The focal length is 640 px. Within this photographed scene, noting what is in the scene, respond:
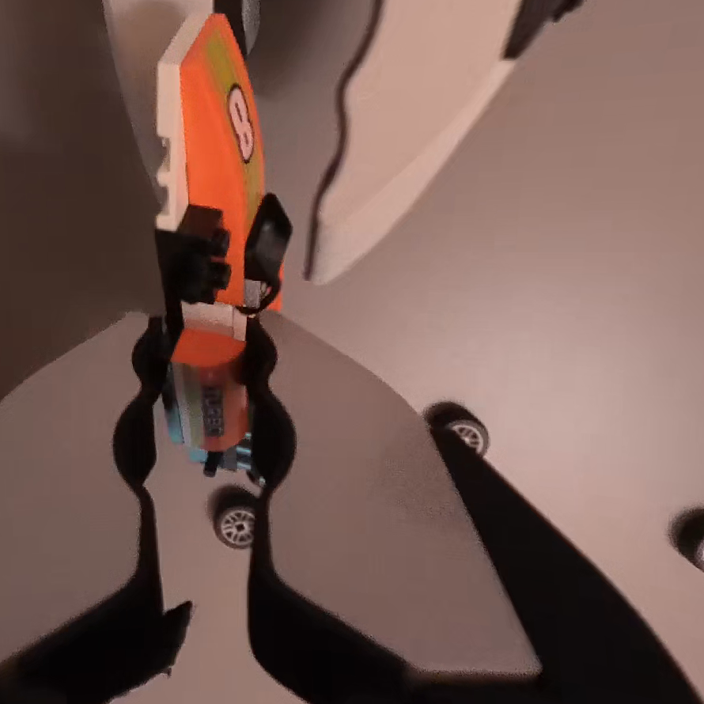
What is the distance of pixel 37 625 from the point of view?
2.39 inches

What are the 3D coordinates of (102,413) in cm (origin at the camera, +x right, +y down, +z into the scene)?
(-3.9, 0.9, 9.1)

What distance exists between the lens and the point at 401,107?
118 millimetres

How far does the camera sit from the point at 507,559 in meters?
0.081

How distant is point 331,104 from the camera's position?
8.61 inches

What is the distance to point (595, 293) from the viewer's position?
0.251 meters

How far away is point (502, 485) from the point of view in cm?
9.2

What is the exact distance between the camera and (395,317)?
24.1cm

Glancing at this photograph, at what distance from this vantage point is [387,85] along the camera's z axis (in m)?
0.116

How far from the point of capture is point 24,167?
205 mm
